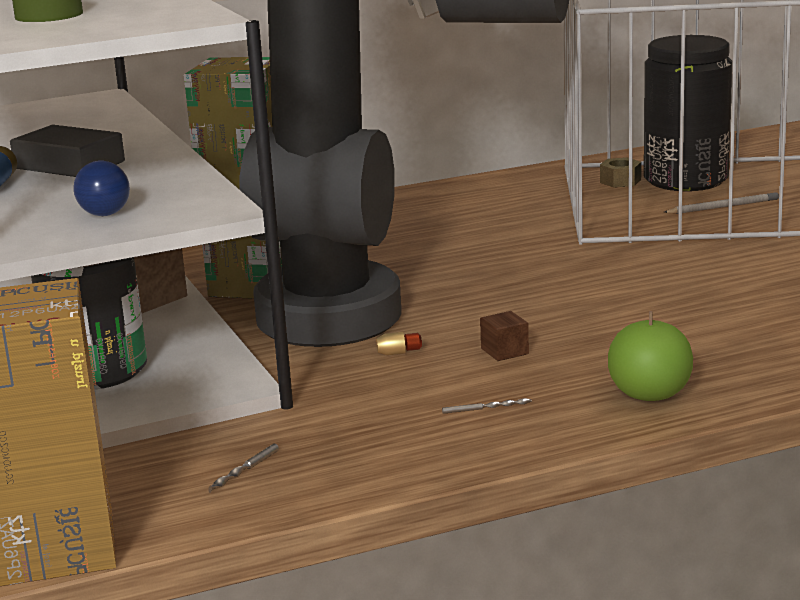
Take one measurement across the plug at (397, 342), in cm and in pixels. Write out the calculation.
True span: about 3.5 cm
Endpoints: (377, 345), (421, 340)
Span in pixels = sqrt((421 - 377)^2 + (345 - 340)^2) = 44 px
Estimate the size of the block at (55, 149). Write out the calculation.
True span: about 9.1 cm
Endpoints: (10, 144), (124, 157)
Span in pixels = sqrt((124 - 10)^2 + (157 - 144)^2) = 115 px
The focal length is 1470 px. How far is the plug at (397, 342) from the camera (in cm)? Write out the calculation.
Depth = focal length * true span / span in pixels = 1470 * 3.5 / 44 = 116.9 cm
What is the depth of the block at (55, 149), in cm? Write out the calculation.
Depth = focal length * true span / span in pixels = 1470 * 9.1 / 115 = 116.3 cm
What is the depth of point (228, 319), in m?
1.261
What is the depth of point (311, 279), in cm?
119.8
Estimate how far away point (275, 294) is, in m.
1.056
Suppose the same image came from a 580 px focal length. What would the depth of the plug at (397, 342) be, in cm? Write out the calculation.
Depth = focal length * true span / span in pixels = 580 * 3.5 / 44 = 46.1 cm
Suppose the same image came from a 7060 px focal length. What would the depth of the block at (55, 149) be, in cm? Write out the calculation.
Depth = focal length * true span / span in pixels = 7060 * 9.1 / 115 = 558.7 cm
